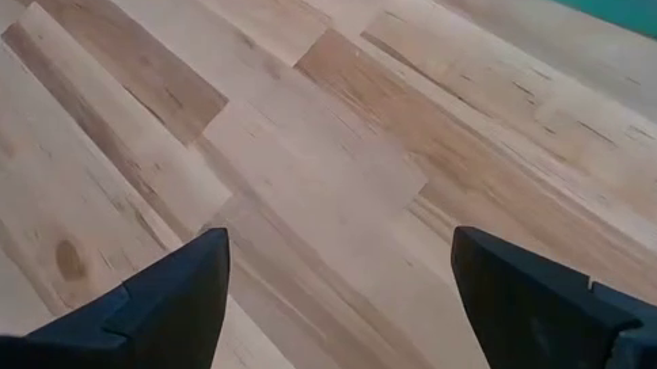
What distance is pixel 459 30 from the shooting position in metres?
0.278

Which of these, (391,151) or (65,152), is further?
(65,152)

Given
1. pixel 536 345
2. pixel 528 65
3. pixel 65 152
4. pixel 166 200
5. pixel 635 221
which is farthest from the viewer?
pixel 65 152

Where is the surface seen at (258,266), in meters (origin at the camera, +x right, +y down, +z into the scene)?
(-0.042, 0.049, 0.261)

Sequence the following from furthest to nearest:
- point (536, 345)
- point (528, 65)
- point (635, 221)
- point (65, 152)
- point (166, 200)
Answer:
point (65, 152), point (166, 200), point (528, 65), point (635, 221), point (536, 345)

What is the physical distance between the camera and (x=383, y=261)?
248mm

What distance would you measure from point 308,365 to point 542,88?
0.204 m

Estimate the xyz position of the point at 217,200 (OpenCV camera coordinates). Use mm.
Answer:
(-71, 10, 280)

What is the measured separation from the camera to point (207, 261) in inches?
3.39

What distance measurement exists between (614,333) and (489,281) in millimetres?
30

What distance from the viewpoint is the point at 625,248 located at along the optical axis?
226mm

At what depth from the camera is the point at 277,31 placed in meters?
0.307

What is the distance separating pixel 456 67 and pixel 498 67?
24 millimetres

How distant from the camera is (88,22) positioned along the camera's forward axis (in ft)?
1.152

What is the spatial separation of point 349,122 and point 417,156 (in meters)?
0.047

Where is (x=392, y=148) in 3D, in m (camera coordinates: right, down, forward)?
(0.038, -0.022, 0.265)

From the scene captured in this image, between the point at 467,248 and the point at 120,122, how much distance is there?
288 millimetres

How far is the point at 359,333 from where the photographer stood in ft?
0.787

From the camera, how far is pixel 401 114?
270mm

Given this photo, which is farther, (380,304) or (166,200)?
(166,200)

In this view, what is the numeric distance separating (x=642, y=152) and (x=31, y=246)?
38.4cm

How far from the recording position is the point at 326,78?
28.8 centimetres
